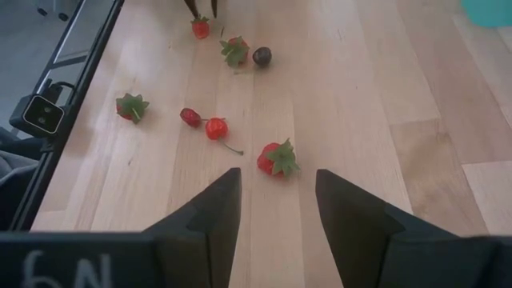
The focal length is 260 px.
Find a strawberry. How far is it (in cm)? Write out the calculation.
Location: (276, 163)
Opposite edges: (257, 166), (294, 155)
Span in pixels = √((294 - 257)² + (166 - 155)²) = 39 px
True span ≈ 3.8 cm
Distance = focal length · true span / span in pixels = 260 · 3.8 / 39 = 25.3 cm
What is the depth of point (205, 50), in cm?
38.1
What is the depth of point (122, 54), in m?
0.435
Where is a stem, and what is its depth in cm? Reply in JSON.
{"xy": [238, 152], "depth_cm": 28.5}
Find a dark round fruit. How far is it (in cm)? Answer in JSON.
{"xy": [262, 55], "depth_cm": 32.1}
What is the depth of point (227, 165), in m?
0.281
